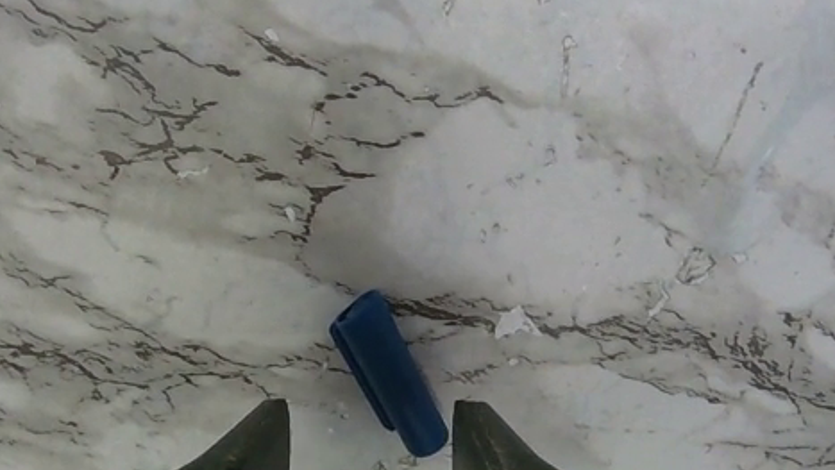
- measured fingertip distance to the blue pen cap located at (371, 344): 0.015 m.
